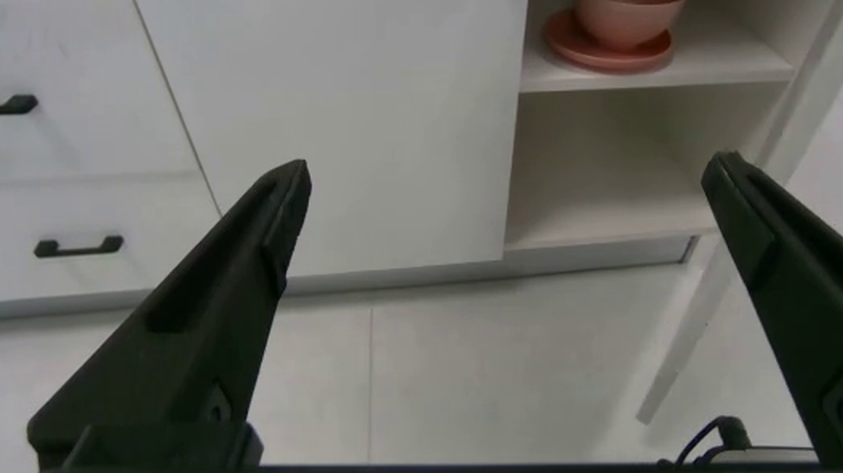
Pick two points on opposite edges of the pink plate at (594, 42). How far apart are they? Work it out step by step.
Actual size ≈ 17.4 cm
Endpoints: (542, 31), (670, 60)
Apparent size = √((670 − 542)² + (60 − 31)²) = 131 px
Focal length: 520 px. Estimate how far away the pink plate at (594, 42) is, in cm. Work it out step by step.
Depth = focal length × actual size / apparent size = 520 × 17.4 / 131 = 69.1 cm
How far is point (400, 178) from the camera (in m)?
0.681
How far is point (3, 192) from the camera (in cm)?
63.4
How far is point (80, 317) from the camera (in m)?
0.841
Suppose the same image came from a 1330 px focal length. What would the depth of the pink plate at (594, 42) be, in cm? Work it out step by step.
Depth = focal length × actual size / apparent size = 1330 × 17.4 / 131 = 176.7 cm
